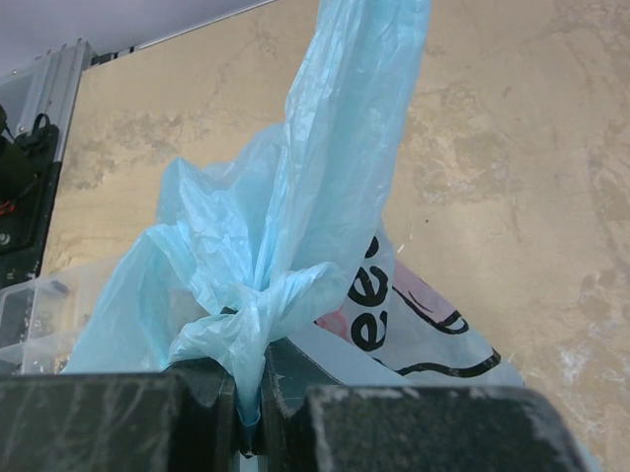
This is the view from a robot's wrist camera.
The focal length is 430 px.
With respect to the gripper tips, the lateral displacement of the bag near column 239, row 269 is 0.2 centimeters to the left.
